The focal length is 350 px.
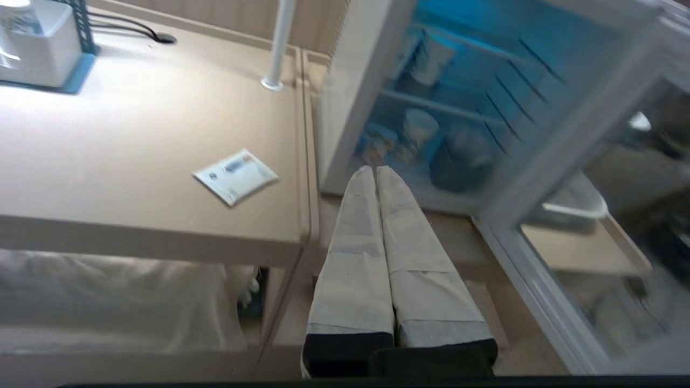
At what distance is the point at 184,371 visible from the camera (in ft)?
3.397

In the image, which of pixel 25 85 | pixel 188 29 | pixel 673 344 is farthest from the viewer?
pixel 188 29

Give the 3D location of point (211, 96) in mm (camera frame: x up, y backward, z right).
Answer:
(235, -800, -304)

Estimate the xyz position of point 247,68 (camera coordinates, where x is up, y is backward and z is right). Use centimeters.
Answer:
(34.6, -92.9, -25.6)

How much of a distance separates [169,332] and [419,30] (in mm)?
898

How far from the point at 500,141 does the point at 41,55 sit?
86.6cm

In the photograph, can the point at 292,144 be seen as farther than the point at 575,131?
Yes

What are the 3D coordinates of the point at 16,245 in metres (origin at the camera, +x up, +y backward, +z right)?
(-0.070, -0.528, -0.494)

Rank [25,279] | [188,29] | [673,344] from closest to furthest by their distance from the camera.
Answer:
1. [673,344]
2. [25,279]
3. [188,29]

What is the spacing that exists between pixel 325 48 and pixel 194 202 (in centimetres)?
70.6

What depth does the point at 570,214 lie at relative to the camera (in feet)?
2.813

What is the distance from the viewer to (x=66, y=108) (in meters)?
0.643

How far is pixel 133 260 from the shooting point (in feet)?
2.655

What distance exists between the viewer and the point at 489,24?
2.232ft

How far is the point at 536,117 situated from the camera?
0.631 metres

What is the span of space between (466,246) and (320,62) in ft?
2.291

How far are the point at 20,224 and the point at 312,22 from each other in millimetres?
844

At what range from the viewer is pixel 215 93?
81.1cm

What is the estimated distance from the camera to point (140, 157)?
61.8 cm

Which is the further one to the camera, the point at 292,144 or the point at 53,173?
the point at 292,144

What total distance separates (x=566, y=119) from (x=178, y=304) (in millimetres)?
920

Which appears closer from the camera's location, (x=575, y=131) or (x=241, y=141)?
(x=575, y=131)

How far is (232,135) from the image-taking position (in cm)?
72.9
